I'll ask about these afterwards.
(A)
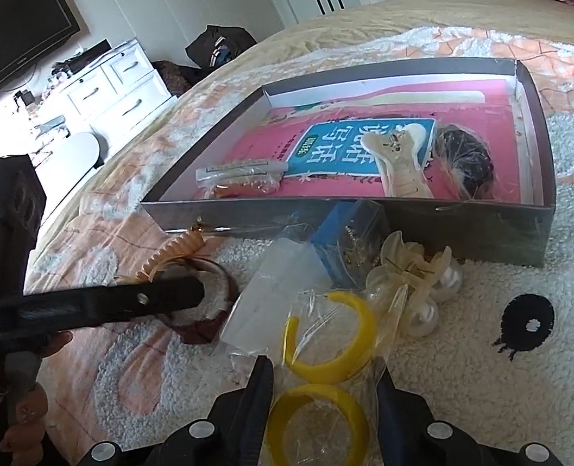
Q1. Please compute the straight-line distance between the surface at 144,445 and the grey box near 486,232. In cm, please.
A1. 21.0 centimetres

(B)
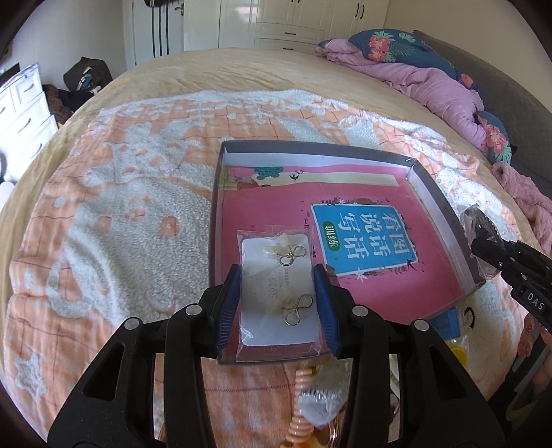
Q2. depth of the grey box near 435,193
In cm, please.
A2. 25.3 centimetres

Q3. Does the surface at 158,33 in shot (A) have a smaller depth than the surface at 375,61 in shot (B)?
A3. nope

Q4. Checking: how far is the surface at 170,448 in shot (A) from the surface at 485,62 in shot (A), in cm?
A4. 36.0 centimetres

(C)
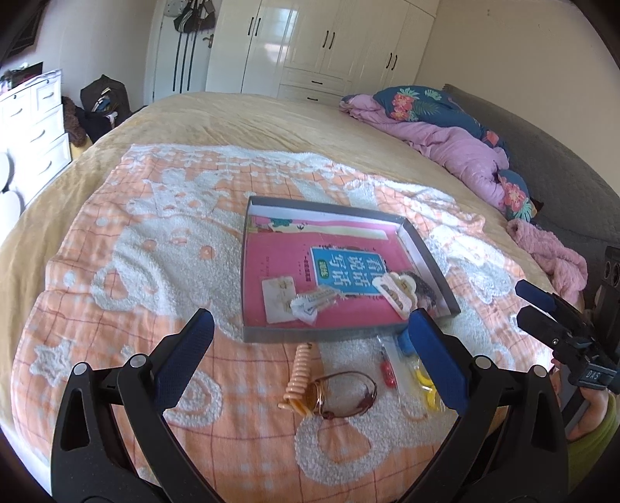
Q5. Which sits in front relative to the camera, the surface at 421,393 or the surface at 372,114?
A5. the surface at 421,393

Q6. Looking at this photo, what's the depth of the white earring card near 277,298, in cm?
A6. 27.5 centimetres

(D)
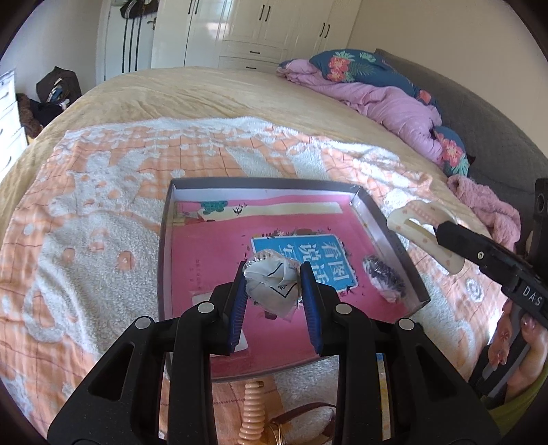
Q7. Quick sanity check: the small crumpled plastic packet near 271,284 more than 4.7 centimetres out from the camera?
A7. yep

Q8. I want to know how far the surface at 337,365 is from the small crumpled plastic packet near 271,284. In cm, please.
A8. 15.0 centimetres

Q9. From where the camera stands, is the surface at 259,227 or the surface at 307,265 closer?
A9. the surface at 307,265

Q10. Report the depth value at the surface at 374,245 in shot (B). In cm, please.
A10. 20.9 centimetres

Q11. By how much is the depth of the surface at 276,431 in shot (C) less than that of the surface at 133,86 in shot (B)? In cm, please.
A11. 32.7 centimetres

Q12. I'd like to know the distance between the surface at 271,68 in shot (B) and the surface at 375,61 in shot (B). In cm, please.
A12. 74.0 centimetres

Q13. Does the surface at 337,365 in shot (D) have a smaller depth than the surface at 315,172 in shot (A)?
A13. yep

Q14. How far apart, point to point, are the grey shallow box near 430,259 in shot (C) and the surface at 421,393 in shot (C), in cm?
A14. 23.0 centimetres

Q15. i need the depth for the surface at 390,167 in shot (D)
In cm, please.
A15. 52.7 centimetres

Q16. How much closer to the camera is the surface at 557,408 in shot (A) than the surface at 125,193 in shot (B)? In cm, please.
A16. 13.7 centimetres

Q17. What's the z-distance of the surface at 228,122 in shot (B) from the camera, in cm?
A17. 33.5 centimetres

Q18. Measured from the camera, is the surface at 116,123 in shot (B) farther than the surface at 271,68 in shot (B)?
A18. nope

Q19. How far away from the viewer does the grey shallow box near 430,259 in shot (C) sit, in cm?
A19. 37.5 centimetres

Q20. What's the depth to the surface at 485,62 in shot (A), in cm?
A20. 25.0 centimetres

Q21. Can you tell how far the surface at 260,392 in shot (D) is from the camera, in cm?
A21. 12.9 centimetres

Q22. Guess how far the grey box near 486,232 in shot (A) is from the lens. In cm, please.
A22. 13.4 centimetres

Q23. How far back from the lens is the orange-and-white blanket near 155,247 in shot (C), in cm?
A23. 28.6 centimetres

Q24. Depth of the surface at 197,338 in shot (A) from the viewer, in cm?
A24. 17.8 centimetres

